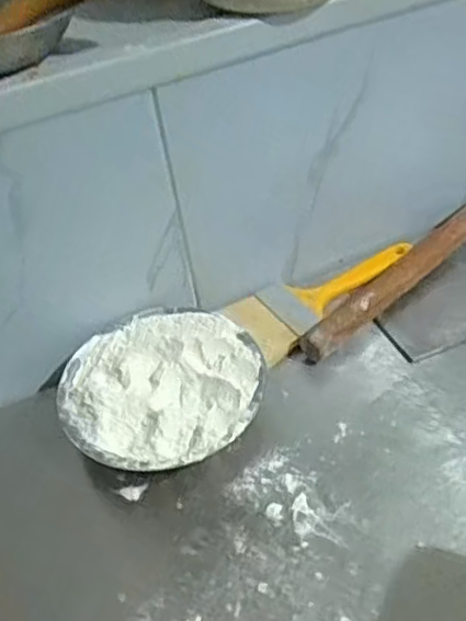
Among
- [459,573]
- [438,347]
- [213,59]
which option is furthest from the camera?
[438,347]

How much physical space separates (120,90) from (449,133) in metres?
0.372

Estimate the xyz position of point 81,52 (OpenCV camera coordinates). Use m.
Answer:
(-0.099, -0.171, 0.494)

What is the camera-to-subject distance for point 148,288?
59.9 centimetres

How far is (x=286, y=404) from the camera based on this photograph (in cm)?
55.7

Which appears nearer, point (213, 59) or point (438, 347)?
point (213, 59)

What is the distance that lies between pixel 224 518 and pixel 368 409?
142mm

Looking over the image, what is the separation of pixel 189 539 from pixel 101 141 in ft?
0.923

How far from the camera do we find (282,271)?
64.6cm

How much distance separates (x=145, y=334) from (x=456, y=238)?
29.8 centimetres

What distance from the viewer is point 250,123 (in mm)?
550

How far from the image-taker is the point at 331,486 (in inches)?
19.84

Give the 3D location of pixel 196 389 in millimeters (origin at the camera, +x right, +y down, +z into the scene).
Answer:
(-26, 61, 543)

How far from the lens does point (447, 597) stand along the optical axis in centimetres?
43.7

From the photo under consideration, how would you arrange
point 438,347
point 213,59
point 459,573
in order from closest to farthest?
point 459,573 < point 213,59 < point 438,347

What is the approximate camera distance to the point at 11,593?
1.592 feet

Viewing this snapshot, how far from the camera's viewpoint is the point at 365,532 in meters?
0.474

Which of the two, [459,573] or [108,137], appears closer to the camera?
[459,573]

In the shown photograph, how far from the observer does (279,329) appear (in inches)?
23.98

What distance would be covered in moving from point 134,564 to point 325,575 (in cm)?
13.0

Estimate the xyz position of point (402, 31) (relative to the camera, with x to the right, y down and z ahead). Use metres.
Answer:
(0.137, -0.222, 0.574)
